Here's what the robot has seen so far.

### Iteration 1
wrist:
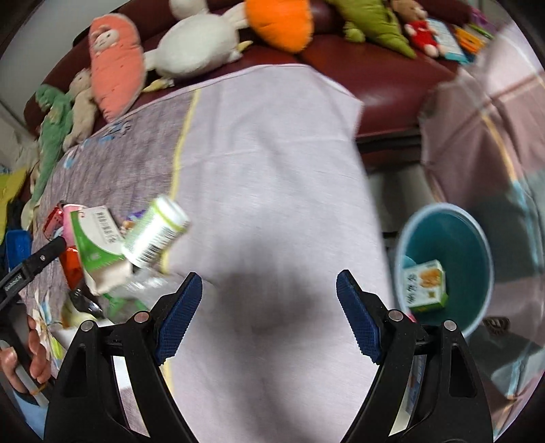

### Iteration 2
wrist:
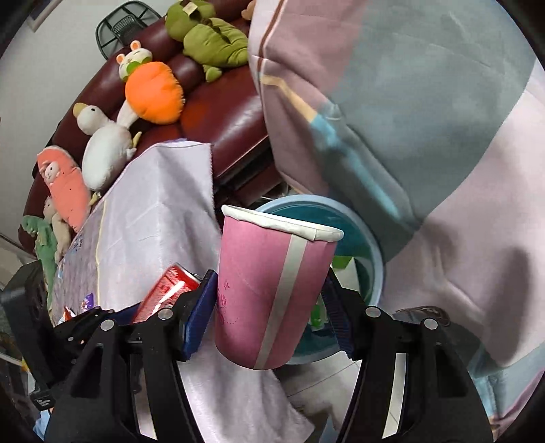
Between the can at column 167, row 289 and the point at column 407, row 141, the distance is 21.5 cm.
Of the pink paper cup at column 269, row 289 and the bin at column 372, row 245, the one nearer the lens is the pink paper cup.
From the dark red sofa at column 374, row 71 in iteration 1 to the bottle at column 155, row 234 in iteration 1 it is 65.9 cm.
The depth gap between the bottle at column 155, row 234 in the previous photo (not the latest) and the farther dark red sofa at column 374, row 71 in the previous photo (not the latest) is 22.1 cm.
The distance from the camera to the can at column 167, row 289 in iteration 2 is 16.3 cm.
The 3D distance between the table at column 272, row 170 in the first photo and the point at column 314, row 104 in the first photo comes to 15.1 cm.
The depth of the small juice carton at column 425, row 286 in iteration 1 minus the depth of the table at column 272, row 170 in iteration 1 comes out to 6.3 cm.
